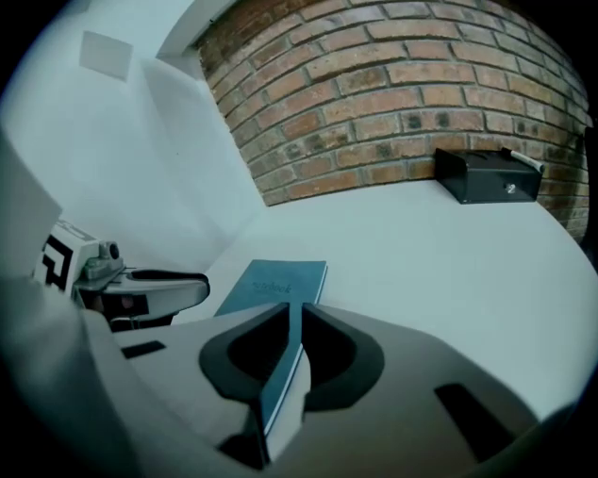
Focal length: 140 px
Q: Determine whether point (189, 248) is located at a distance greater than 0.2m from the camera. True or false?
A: True.
